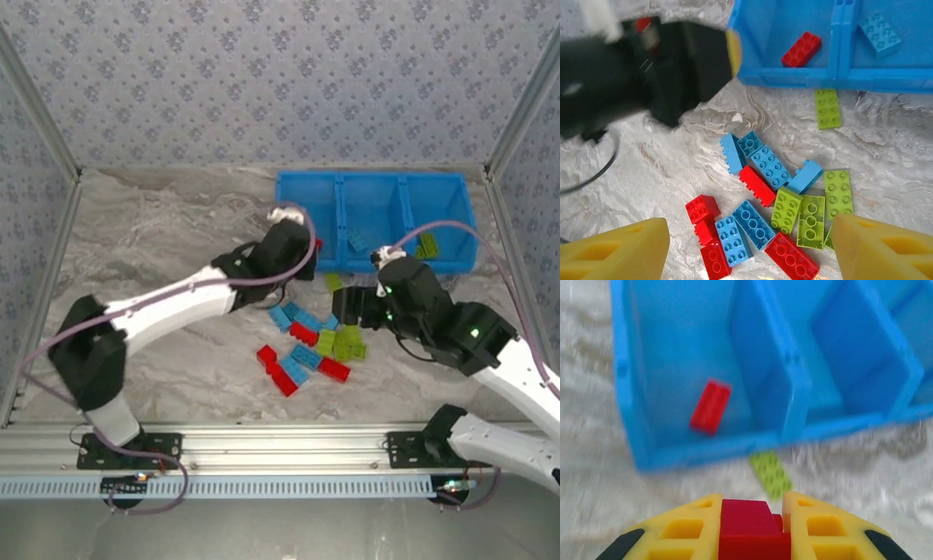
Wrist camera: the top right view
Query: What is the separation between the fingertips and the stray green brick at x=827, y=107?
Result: 282 millimeters.
